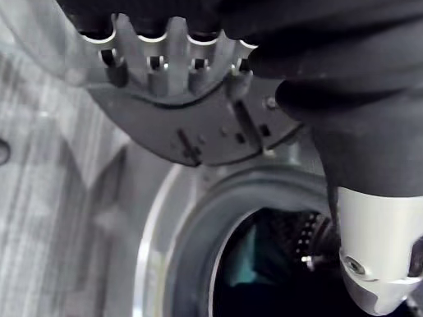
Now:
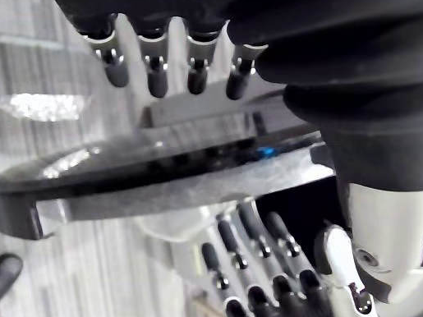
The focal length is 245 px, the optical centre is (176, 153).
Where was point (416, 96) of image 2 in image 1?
on the gripper
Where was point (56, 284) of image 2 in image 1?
out of view
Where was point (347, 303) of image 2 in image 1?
out of view
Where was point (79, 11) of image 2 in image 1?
on the gripper
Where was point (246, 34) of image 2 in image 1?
on the gripper
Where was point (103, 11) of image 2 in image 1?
on the gripper
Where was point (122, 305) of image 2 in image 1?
out of view
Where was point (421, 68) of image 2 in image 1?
on the gripper
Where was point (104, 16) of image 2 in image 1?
on the gripper
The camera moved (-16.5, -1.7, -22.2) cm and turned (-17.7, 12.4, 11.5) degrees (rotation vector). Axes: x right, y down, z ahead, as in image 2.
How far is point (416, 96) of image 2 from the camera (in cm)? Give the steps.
Same point in image 1: it moves with the camera, so can't triangulate
Depth by eye ≈ 4.4 cm
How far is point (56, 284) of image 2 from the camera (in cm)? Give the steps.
Same point in image 1: out of view, so can't triangulate
Depth by eye ≈ 61.4 cm
